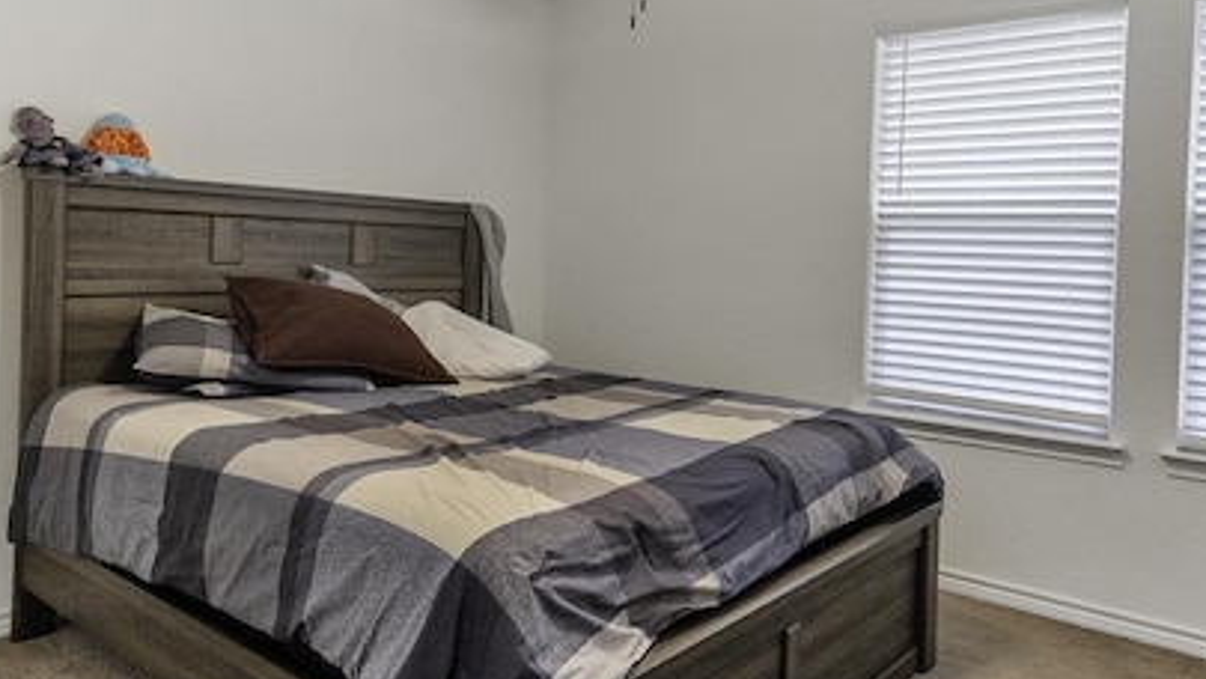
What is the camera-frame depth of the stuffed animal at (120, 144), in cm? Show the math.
Edges: (86, 131), (159, 172)
Real span across the line of sight ≈ 26.7 cm
Span in the image = √((159 - 86)² + (172 - 131)²) = 84 px
Focal length ≈ 840 px
Distance from the camera = focal length × real span / span in the image = 840 × 26.7 / 84 = 267.0 cm
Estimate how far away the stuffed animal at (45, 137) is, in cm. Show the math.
Edges: (8, 148), (99, 165)
Real span across the line of sight ≈ 27.6 cm
Span in the image = √((99 - 8)² + (165 - 148)²) = 93 px
Distance from the camera = focal length × real span / span in the image = 840 × 27.6 / 93 = 249.3 cm
